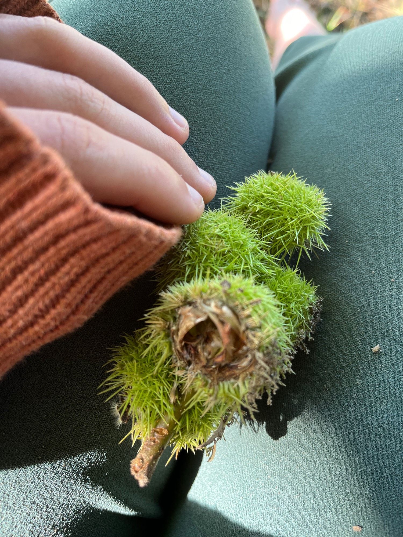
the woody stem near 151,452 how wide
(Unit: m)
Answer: 0.006 metres
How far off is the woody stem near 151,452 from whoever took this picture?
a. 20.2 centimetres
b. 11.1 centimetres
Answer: b
